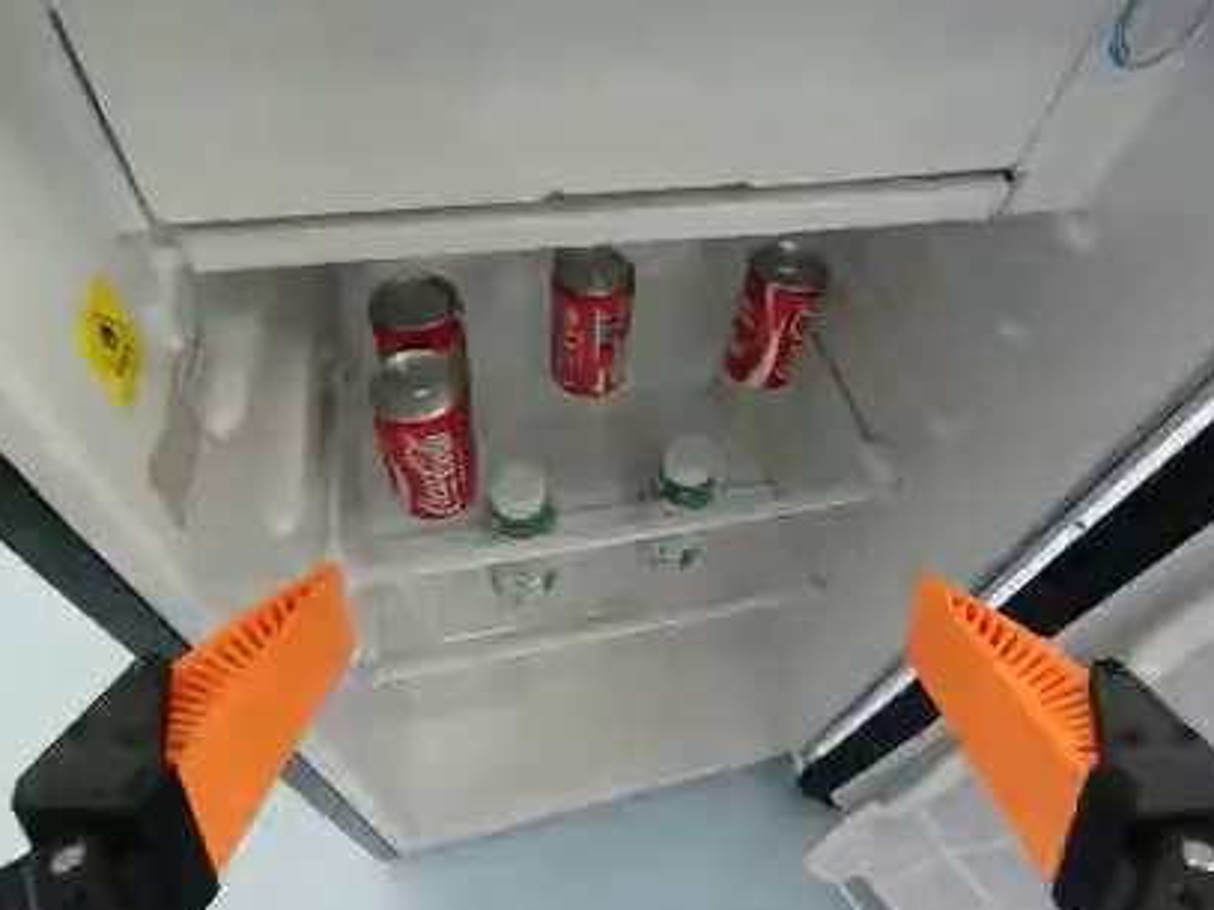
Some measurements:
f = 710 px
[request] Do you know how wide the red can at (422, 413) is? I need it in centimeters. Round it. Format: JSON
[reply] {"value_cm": 5}
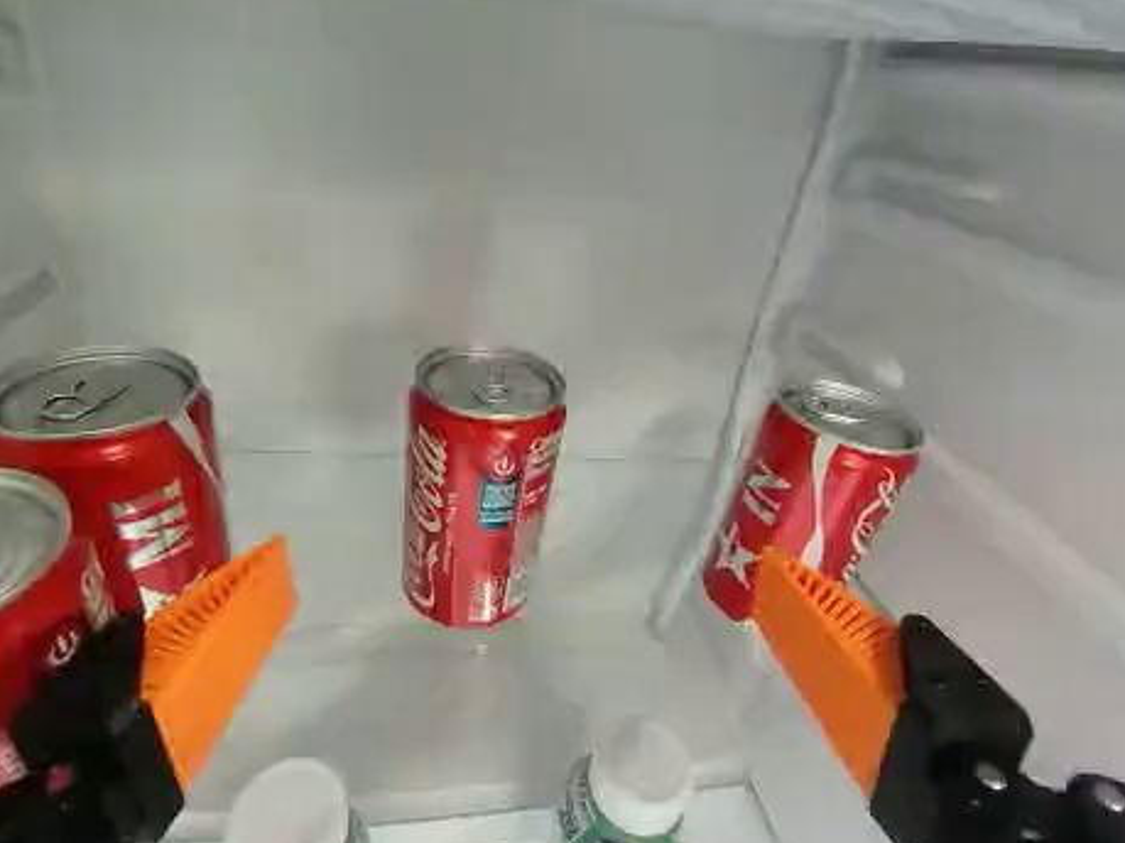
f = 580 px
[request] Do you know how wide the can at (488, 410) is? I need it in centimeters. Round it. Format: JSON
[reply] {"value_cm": 5}
